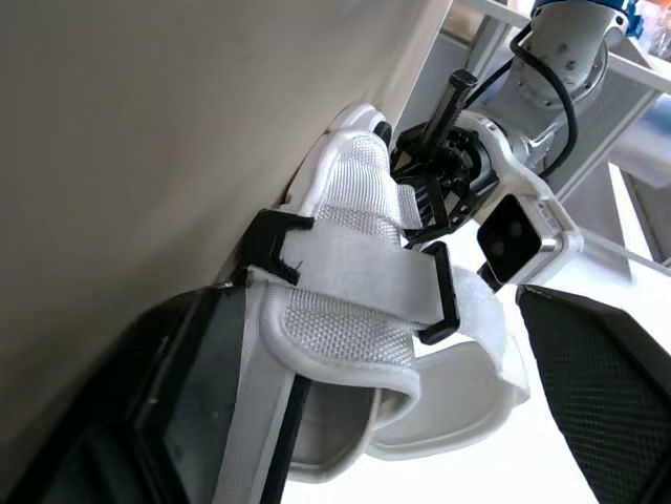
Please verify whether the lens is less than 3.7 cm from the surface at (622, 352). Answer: no
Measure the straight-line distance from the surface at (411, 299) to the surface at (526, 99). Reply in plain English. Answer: They're about 22.1 cm apart.
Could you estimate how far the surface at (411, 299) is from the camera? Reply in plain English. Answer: Somewhere near 11.4 cm.
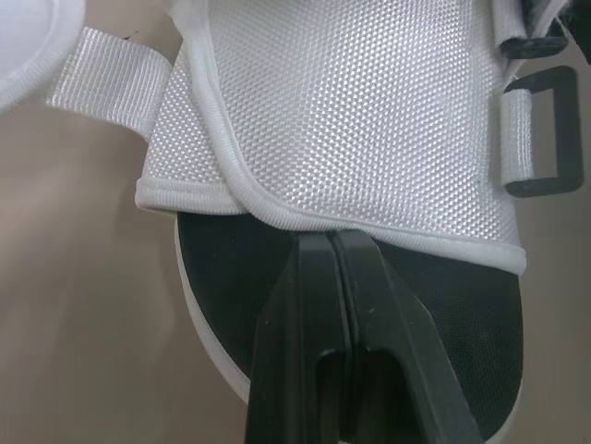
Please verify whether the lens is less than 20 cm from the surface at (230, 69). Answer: yes
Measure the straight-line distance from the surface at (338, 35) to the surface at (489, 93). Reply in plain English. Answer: They're about 4.8 cm apart.
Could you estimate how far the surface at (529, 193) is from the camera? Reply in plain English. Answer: Somewhere near 9.1 cm.
